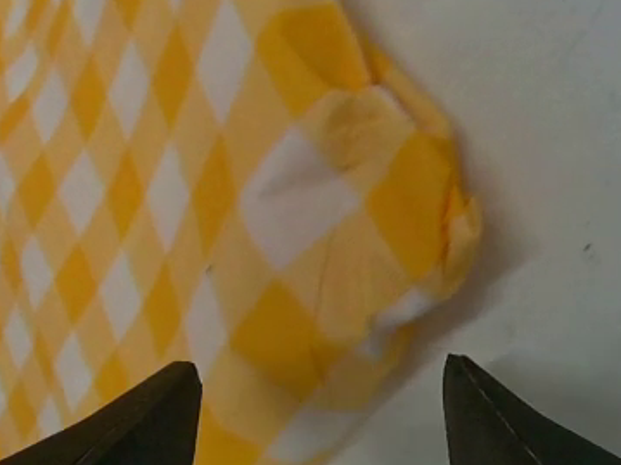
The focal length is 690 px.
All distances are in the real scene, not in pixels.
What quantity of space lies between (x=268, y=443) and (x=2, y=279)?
0.689ft

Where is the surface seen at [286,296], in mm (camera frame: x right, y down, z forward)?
(-6, 16, 168)

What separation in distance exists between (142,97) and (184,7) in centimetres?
4.1

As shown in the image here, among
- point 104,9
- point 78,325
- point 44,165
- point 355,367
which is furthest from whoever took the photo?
point 44,165

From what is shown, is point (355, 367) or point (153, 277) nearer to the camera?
point (355, 367)

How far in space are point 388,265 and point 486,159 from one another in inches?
1.35

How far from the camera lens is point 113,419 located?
0.107 metres

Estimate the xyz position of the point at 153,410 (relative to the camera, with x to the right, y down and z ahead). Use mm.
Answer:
(-26, 29, 111)

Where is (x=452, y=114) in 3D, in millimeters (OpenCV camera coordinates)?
(33, -27, 162)

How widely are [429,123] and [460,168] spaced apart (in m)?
0.013

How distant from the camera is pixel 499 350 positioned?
0.161 metres

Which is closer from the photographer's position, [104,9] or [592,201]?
[592,201]

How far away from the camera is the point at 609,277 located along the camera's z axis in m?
0.141

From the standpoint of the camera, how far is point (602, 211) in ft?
0.466

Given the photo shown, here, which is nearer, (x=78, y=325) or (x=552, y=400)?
(x=552, y=400)

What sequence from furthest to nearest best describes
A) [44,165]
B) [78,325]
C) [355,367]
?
[44,165] → [78,325] → [355,367]

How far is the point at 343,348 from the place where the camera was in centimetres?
16.2

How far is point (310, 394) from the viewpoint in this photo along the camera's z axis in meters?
0.175

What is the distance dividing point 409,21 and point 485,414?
0.103m

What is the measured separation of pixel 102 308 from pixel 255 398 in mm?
107

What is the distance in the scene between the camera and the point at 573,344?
14.7cm

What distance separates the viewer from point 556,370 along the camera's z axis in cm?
15.1

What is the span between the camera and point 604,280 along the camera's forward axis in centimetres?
14.2
